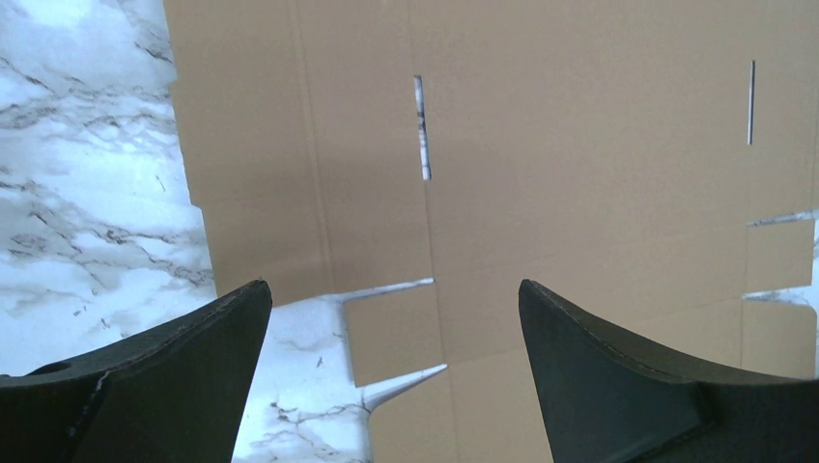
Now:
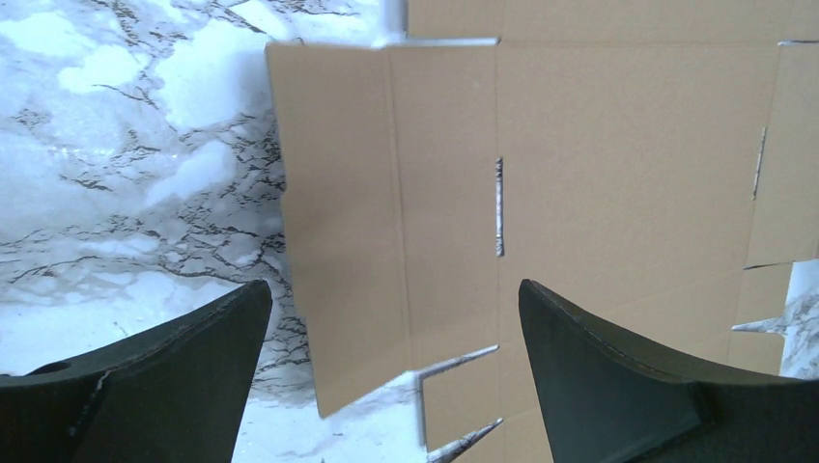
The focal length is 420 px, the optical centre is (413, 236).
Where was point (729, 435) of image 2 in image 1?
on the gripper
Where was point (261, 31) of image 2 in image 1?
out of view
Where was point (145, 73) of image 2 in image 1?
out of view
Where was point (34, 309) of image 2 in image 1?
[98, 151]
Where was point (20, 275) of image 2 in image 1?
[93, 120]
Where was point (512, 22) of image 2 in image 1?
out of view
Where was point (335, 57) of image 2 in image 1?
out of view
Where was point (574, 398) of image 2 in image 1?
on the gripper
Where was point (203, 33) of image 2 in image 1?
out of view
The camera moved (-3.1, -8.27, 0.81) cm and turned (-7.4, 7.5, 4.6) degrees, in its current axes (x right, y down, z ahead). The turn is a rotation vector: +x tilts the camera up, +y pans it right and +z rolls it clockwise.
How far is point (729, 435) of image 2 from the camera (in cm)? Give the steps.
In image 1: it moves with the camera, so can't triangulate
Depth: about 5.5 cm
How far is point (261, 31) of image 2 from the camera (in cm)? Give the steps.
In image 1: out of view, so can't triangulate
Depth: about 17.8 cm
